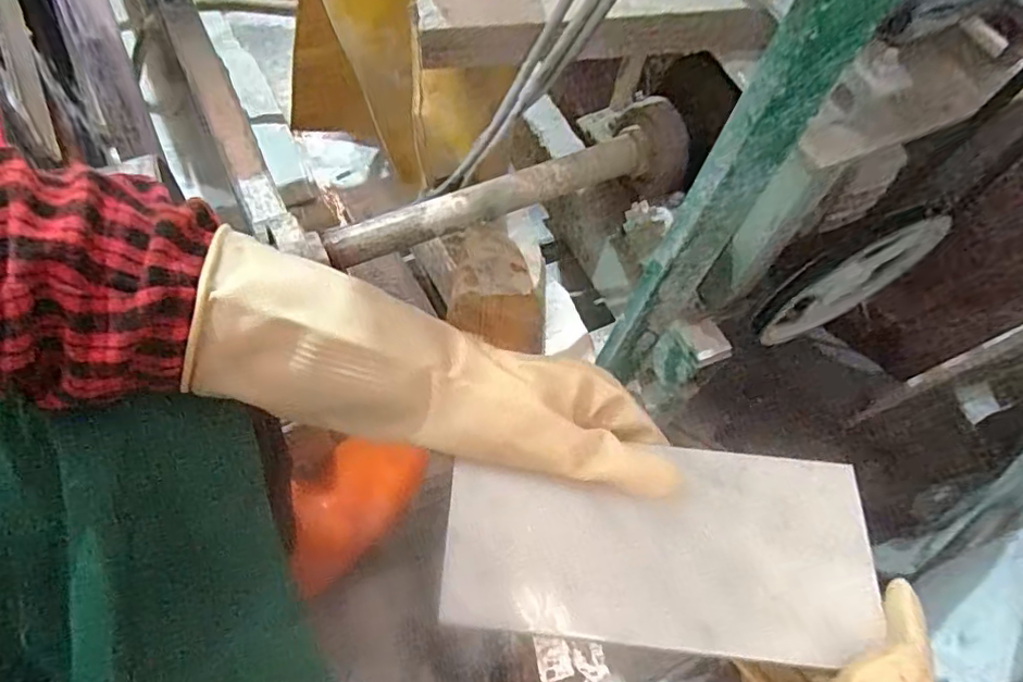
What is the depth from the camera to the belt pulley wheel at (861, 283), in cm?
69.3
